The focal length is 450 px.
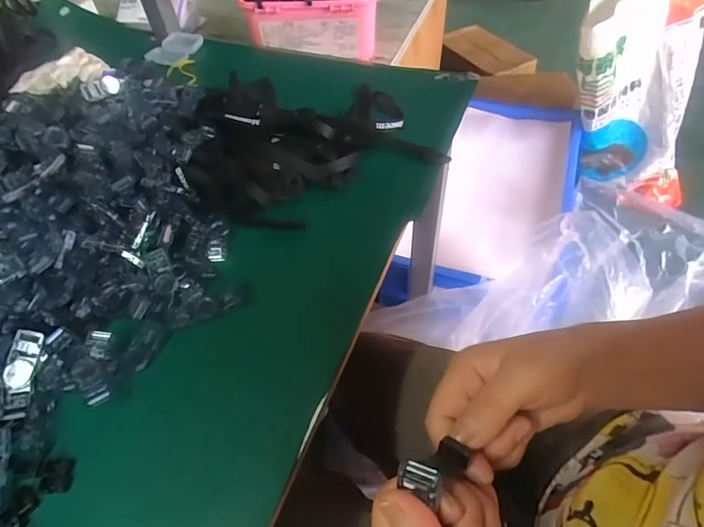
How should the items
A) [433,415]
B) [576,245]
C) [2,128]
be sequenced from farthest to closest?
[576,245] > [2,128] > [433,415]

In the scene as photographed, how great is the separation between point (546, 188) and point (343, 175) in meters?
0.892

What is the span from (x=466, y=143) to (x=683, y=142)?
0.750 m

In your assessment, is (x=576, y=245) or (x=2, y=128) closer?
(x=2, y=128)

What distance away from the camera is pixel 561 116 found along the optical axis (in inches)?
49.85

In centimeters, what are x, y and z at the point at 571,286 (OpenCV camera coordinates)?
(34.8, 3.7, 72.4)

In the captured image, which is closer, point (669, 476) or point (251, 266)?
point (669, 476)

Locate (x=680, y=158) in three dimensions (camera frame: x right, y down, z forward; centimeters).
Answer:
(103.0, -33.0, 142.3)

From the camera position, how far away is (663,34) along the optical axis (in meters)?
1.021

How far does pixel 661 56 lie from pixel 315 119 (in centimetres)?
101.9

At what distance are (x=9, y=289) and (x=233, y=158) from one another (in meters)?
0.220

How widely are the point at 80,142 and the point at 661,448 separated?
1.811 ft

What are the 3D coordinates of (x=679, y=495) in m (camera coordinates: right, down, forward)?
(0.195, 0.138, 0.276)

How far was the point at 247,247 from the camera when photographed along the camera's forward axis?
1.409 feet

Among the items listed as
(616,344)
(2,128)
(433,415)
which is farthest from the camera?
(2,128)

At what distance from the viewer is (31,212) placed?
362 mm

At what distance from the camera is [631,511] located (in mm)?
309

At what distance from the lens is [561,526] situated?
0.325 m

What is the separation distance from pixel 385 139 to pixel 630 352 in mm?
302

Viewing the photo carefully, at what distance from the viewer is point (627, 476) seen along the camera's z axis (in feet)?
1.082

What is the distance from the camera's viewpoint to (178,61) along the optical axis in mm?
629

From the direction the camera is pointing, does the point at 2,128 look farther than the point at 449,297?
No

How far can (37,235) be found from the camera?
352mm
